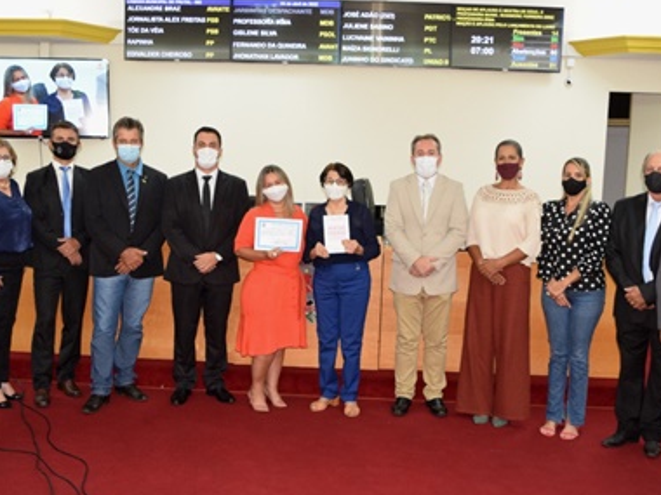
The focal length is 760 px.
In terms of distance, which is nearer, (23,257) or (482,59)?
(23,257)

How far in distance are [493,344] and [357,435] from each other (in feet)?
3.23

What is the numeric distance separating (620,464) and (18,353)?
4032 millimetres

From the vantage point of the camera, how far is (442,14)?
726 cm

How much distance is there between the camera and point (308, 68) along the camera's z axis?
24.5 feet

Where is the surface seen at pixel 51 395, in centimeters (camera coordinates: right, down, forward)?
(-182, 96, 492)

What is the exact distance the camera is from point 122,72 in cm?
749

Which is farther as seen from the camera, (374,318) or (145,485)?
(374,318)

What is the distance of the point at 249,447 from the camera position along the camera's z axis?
4.21 meters

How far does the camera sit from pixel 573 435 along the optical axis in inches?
176

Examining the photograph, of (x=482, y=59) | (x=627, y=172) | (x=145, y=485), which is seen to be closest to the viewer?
(x=145, y=485)

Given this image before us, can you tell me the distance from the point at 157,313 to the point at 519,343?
2.47 m

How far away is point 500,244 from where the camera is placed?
4.45 m

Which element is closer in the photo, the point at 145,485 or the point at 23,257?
the point at 145,485

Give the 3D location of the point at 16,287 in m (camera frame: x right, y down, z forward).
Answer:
(-1.92, 0.25, 4.62)

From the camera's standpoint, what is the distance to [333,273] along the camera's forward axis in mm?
4626

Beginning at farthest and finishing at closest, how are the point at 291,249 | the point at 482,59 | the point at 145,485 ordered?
the point at 482,59 → the point at 291,249 → the point at 145,485

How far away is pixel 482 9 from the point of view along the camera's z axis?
723 centimetres

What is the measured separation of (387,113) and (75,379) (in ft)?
13.1

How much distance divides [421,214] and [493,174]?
3.28 m

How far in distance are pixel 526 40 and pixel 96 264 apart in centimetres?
474

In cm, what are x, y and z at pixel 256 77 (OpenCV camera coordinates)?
(-73, -168, 750)

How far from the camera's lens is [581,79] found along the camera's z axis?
296 inches
